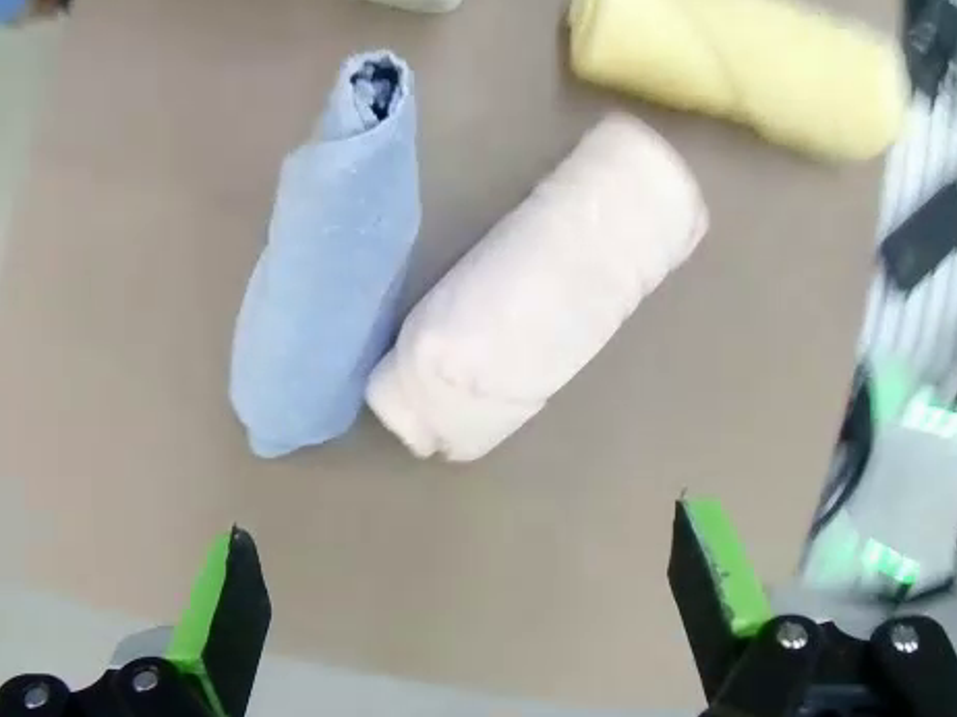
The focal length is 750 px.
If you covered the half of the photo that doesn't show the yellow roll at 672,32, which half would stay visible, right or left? right
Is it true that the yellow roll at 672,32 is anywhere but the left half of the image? yes
